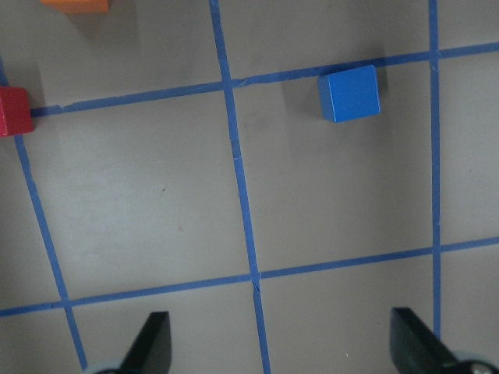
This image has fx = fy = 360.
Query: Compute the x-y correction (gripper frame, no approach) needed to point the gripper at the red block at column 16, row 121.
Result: 26.1 cm left; 10.2 cm up
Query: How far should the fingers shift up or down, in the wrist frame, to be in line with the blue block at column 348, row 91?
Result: 13.1 cm up
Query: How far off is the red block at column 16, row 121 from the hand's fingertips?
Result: 36.5 cm
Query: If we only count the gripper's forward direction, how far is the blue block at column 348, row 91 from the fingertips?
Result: 22.5 cm
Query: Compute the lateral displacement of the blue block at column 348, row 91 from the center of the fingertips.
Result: 8.7 cm right
